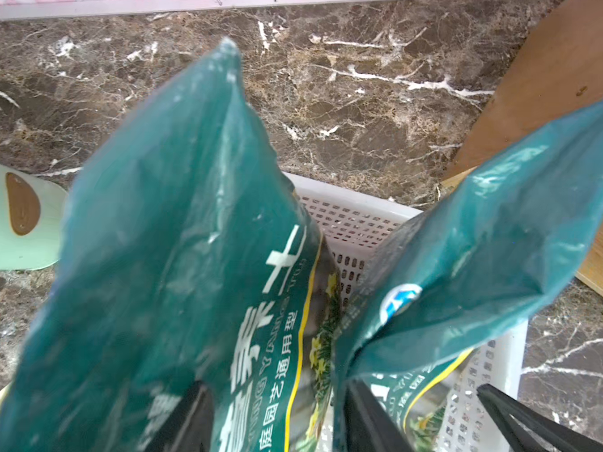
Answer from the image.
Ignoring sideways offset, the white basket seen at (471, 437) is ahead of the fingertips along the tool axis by 11 centimeters.
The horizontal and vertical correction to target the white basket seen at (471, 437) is 19 centimeters to the right and 21 centimeters down.
